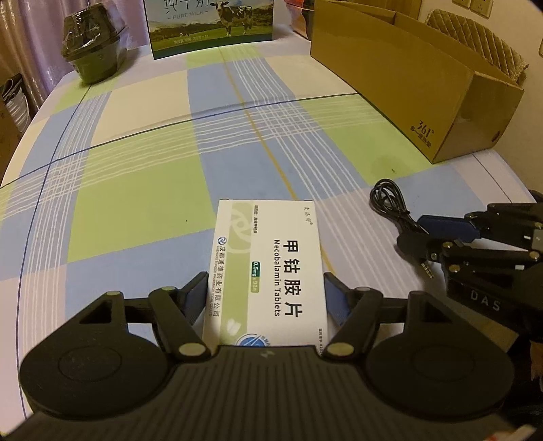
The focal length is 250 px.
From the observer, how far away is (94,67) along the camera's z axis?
13.90 inches

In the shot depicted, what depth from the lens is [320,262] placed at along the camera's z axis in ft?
0.50

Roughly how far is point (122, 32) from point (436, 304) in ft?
2.10

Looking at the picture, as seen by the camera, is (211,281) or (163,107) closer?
(211,281)

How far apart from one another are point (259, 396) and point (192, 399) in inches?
0.58

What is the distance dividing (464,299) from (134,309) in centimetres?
16.3

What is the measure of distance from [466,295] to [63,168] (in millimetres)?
414

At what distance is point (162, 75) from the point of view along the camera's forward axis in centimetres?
38.2

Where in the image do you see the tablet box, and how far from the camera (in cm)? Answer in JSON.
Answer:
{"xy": [268, 268], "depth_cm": 14.9}

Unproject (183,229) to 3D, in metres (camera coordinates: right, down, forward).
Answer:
(-0.069, 0.011, 0.201)

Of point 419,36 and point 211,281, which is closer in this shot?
point 211,281

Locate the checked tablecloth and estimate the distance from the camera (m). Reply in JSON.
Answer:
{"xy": [143, 163], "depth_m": 0.249}

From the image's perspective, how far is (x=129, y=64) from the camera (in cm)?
43.3

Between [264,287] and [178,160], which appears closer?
[264,287]

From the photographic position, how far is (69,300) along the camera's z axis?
156 mm

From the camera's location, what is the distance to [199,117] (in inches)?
11.73

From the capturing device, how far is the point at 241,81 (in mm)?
355

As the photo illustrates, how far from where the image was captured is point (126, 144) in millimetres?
269

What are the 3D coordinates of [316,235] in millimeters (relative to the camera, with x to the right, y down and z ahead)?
(32, 13, 163)
